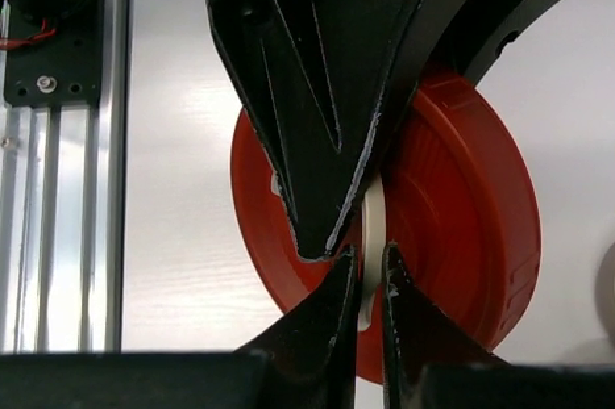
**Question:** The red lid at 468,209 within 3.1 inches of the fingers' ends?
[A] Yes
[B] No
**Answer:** A

